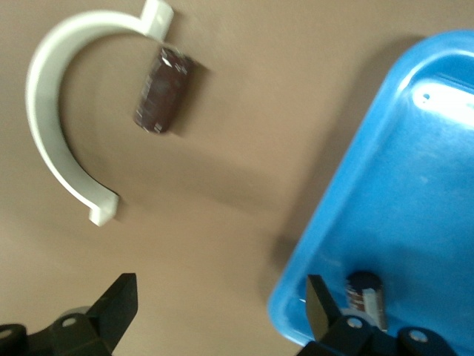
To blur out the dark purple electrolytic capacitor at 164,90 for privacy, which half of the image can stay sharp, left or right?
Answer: right
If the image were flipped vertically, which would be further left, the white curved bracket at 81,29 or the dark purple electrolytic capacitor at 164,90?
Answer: the white curved bracket
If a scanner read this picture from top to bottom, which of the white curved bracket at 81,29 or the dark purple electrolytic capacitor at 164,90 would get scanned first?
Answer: the white curved bracket
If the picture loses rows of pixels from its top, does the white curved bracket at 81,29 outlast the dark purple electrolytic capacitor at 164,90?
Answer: no
